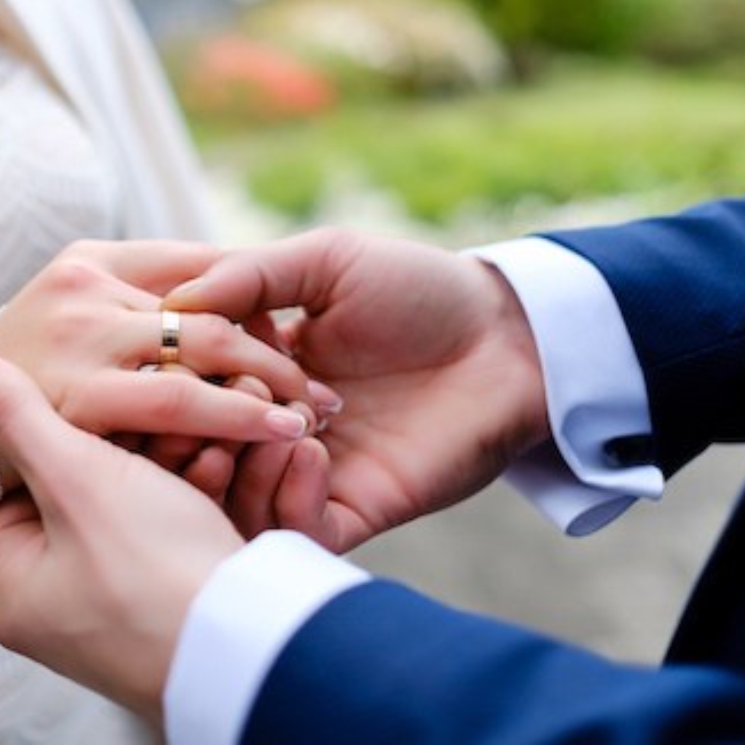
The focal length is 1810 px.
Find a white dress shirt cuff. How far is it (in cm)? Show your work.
Pixel: (578, 388)
Edge pixels: (551, 241), (601, 526)
Apparent size = sqrt((601 - 551)^2 + (526 - 241)^2) = 289 px
Physical size: about 10.0 cm
Depth = focal length * physical size / apparent size = 1810 * 10.0 / 289 = 62.6 cm
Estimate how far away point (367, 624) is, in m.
0.478
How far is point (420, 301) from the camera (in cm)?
63.1
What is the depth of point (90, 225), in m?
0.713
